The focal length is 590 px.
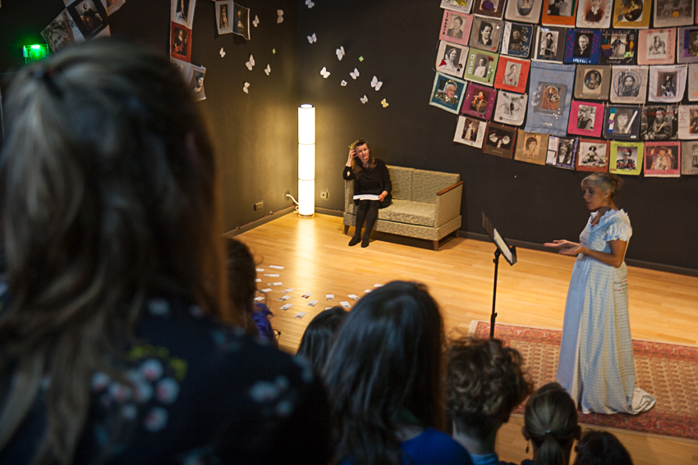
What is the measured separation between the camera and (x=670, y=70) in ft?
18.6

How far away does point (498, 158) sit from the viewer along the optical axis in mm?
6688

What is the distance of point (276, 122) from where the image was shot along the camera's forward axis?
749 cm

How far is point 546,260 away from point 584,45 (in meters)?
2.24

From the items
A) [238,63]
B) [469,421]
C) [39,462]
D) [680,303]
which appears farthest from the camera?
[238,63]

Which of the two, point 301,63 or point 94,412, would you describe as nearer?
point 94,412

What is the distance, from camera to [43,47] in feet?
15.0

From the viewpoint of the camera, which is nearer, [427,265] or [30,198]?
[30,198]

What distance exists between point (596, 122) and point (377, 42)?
8.76 ft

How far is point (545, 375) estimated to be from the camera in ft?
13.6

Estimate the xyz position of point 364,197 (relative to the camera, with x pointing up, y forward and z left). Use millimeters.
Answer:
(409, 6852, -176)

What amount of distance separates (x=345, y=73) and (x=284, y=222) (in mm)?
2016

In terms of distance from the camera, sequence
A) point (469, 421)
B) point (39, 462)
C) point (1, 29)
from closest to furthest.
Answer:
point (39, 462) < point (469, 421) < point (1, 29)

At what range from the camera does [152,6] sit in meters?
5.57

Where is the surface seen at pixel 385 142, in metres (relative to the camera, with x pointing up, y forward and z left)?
(1.12, 7.32, -0.45)

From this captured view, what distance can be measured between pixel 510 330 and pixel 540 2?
3508 millimetres

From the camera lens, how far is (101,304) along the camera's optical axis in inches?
22.5

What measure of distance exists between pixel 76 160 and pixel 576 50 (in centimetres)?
630

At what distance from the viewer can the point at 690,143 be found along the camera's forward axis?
5738mm

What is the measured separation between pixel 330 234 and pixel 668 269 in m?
3.68

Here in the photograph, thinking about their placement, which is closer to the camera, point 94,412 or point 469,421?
point 94,412

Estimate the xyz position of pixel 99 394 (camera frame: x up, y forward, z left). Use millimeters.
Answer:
(-154, 560, 236)

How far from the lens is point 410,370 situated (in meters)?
1.28
